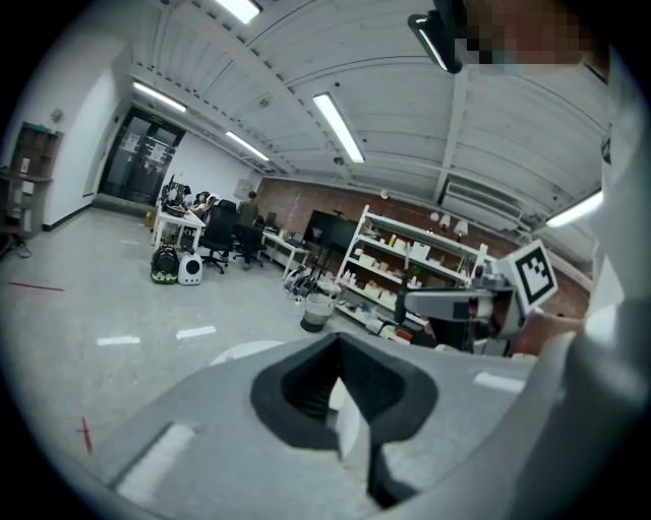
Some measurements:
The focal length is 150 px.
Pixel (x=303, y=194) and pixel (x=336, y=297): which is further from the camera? Pixel (x=303, y=194).
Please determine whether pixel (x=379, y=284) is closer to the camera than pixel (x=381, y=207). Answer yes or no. Yes.
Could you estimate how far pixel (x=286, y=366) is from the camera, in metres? 0.06 meters.
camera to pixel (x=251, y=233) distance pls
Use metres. 3.39 meters.
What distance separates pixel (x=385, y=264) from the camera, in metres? 2.52 meters.
